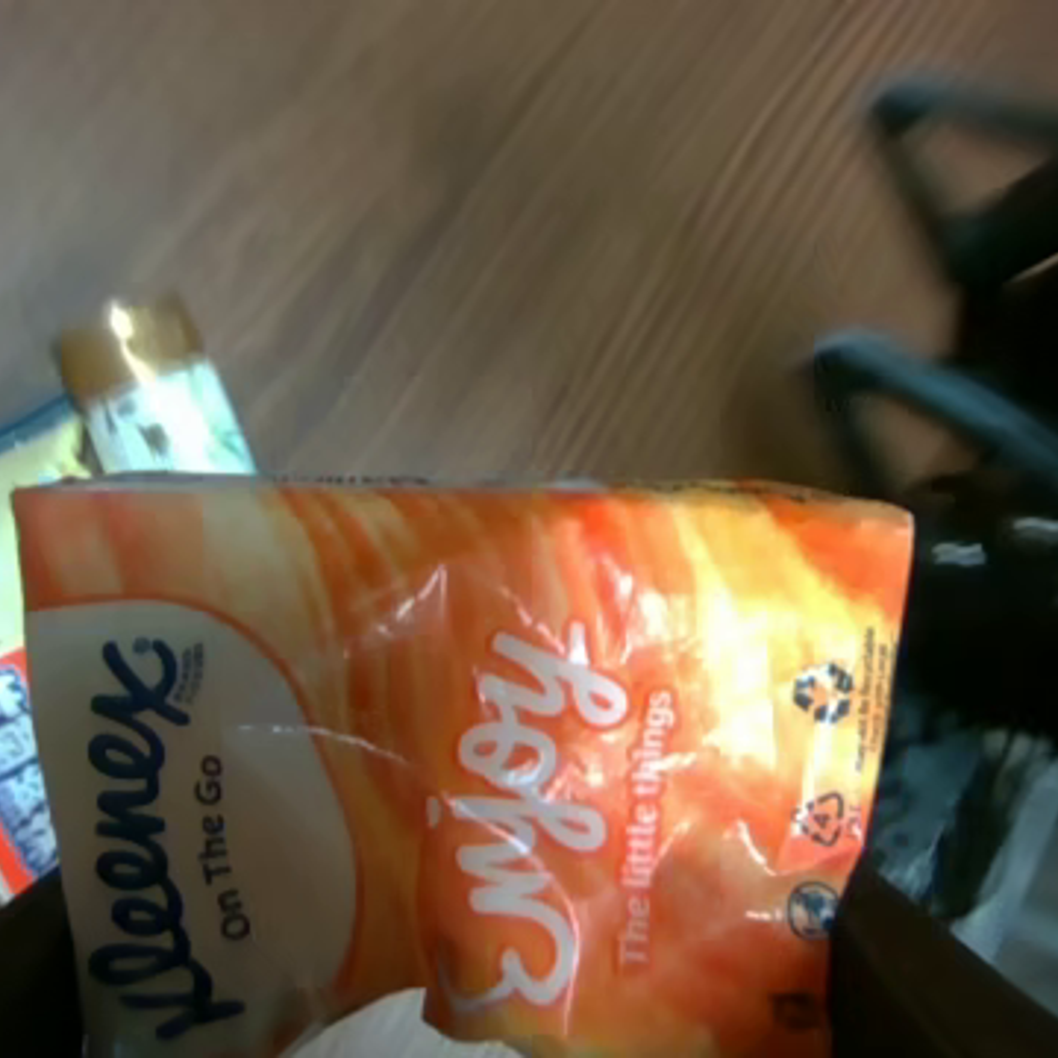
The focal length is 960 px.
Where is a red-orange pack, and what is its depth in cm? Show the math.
Position in the image: (459, 724)
Endpoints: (45, 767), (877, 767)
Size in the image = 877 - 45 = 832 px
Actual size ≈ 5.8 cm
Depth = focal length * actual size / size in the image = 960 * 5.8 / 832 = 6.7 cm
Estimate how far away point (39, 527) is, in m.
0.062
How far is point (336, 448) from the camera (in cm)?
38.6
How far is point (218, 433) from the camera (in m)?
0.322
